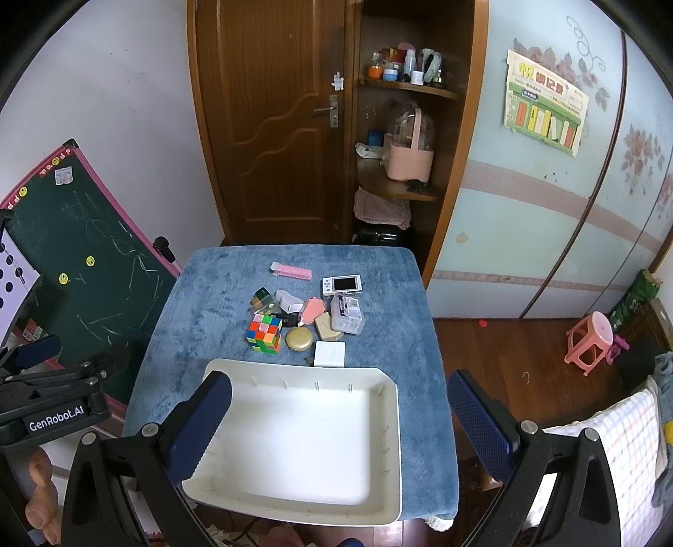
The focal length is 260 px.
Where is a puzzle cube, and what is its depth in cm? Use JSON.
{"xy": [263, 337], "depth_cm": 46.0}
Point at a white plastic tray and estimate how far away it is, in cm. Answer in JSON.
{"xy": [305, 445], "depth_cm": 37.9}
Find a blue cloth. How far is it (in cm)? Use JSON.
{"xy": [204, 319], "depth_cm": 53.9}
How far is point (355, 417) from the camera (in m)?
0.413
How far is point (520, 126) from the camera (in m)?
0.552
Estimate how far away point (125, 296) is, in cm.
55.5
